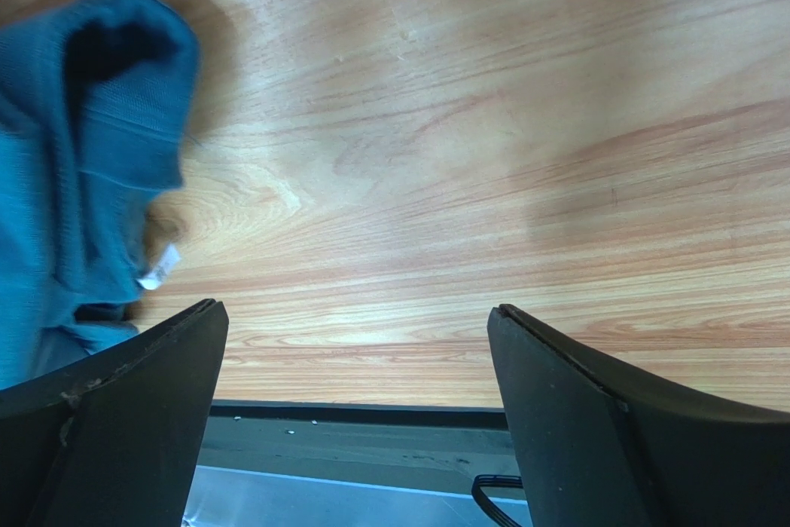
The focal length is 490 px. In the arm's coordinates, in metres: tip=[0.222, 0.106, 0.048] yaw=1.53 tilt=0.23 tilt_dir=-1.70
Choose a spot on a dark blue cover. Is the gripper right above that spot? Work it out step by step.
Dark blue cover: at (33, 118)
Spot straight below the gripper: (379, 222)
Offset right in the image ≈ -0.096 m
Offset up in the image ≈ 0.047 m
Image right, in the arm's axes = (cos(yaw), sin(yaw)) = (cos(1.53), sin(1.53)) = (0.041, 0.999)
Image up, in the arm's axes = (-sin(yaw), cos(yaw)) = (-0.999, 0.041)
Move = offset right × image right + offset up × image up = -0.096 × (0.041, 0.999) + 0.047 × (-0.999, 0.041) = (-0.051, -0.094) m
Goal = tip + move = (0.222, 0.106) + (-0.051, -0.094) = (0.171, 0.012) m
Distance to move = √((-0.051)² + (-0.094)²) = 0.107 m
Lined up (within 0.02 m)? 0.107 ≥ 0.02, so no
